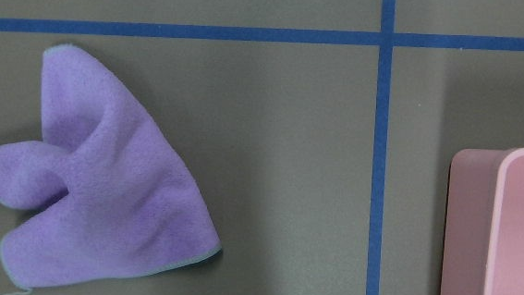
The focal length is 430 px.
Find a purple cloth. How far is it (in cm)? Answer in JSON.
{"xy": [126, 215], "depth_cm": 29.3}
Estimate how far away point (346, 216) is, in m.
0.333
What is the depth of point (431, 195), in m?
0.330
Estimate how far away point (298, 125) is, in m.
0.330
